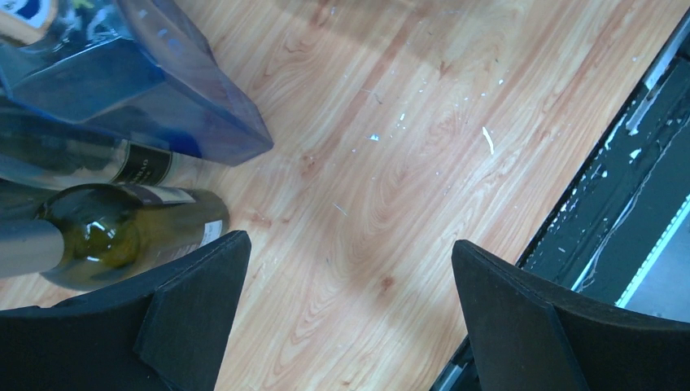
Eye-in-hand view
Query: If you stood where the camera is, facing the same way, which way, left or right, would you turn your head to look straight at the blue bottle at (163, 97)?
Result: Left
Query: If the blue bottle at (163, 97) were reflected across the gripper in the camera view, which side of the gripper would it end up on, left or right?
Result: Right
